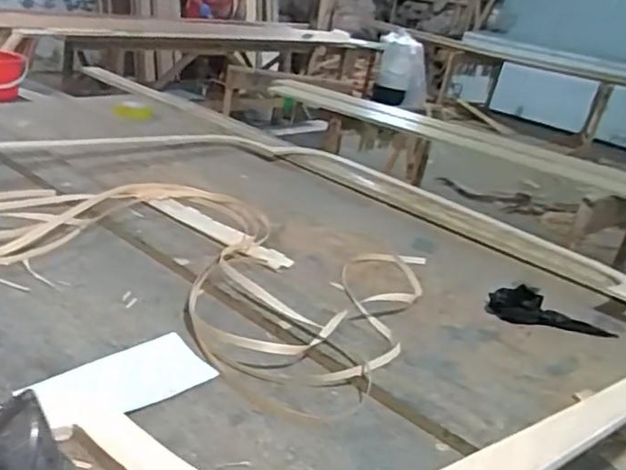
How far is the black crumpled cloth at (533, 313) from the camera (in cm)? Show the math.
Opposite edges: (489, 313), (614, 333)
Real size ≈ 21.4 cm
Apparent size = sqrt((614 - 489)^2 + (333 - 313)^2) = 127 px
Focal length ≈ 620 px
Depth = focal length * real size / apparent size = 620 * 21.4 / 127 = 104.5 cm
